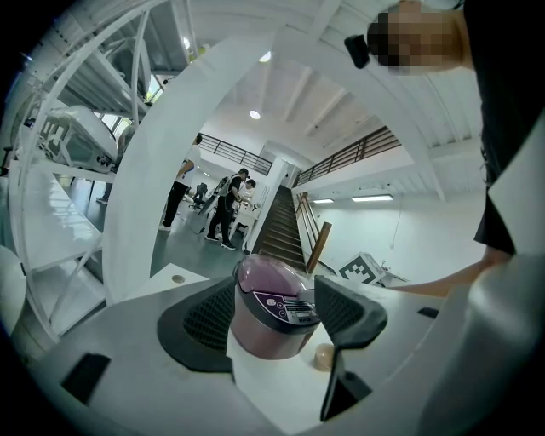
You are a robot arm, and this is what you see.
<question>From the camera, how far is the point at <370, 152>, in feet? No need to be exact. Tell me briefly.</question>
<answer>About 8 feet from the camera.</answer>
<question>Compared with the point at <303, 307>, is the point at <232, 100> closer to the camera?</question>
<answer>no</answer>
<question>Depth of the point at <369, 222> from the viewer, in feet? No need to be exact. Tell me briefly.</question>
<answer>Around 10 feet.</answer>
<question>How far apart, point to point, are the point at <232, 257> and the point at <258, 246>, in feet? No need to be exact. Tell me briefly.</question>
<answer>2 feet</answer>
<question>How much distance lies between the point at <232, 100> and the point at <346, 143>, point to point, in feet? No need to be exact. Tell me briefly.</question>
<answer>Estimated: 22 feet.</answer>
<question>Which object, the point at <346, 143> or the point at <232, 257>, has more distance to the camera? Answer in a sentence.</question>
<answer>The point at <346, 143> is further.</answer>
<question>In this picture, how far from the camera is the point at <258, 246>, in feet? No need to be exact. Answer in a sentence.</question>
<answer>It's roughly 8 feet from the lens.</answer>
